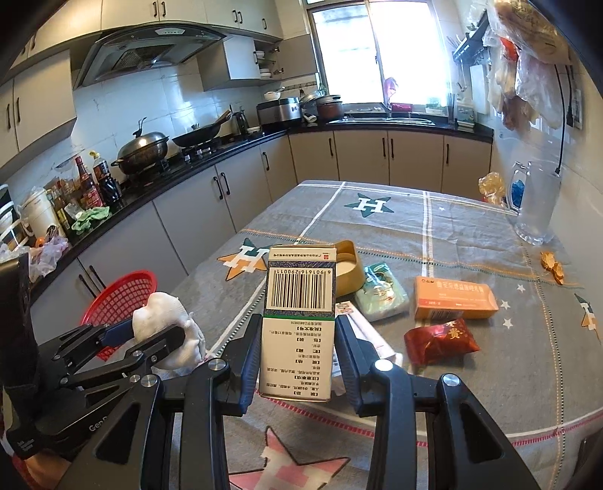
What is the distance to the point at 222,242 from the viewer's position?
47.67 inches

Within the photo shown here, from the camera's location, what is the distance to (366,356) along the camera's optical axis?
8.1 centimetres

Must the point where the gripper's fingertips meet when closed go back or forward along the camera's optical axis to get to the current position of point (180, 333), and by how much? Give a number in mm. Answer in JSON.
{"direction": "forward", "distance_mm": 32}

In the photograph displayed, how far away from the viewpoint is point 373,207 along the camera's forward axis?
1.477 feet

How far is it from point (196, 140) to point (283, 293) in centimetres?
140.8

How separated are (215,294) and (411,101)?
2.03 meters

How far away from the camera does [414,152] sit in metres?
1.21

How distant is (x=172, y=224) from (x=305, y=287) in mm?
981

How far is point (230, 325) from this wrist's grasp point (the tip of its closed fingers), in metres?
0.17

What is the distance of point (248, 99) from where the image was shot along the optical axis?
1.76 meters

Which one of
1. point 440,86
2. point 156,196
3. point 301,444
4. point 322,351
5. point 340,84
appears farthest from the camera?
point 340,84

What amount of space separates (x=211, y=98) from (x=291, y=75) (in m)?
0.78

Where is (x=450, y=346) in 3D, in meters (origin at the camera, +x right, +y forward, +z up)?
(0.140, 0.167, -0.080)

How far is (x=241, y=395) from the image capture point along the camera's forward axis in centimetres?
6.5

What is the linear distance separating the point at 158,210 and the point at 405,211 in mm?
900

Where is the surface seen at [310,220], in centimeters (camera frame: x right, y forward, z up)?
(2.6, 43.9, 7.6)

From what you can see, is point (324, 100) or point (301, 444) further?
point (324, 100)

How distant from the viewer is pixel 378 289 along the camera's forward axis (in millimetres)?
247

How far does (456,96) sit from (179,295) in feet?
6.65

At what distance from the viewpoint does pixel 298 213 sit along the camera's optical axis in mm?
471

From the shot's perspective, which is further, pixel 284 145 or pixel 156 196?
pixel 284 145

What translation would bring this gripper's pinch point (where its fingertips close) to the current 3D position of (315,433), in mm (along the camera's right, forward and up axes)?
(14, 26, -110)

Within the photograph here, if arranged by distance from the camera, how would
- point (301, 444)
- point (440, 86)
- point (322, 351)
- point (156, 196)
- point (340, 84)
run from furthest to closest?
point (340, 84) → point (440, 86) → point (156, 196) → point (301, 444) → point (322, 351)

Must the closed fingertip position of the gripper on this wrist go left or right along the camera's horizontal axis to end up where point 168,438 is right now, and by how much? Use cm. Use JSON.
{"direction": "left", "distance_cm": 4.5}

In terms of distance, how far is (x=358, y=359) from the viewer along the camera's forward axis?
79mm

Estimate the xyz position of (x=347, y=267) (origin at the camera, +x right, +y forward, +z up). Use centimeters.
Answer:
(6.3, 28.6, -1.0)

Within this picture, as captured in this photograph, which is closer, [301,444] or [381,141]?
[301,444]
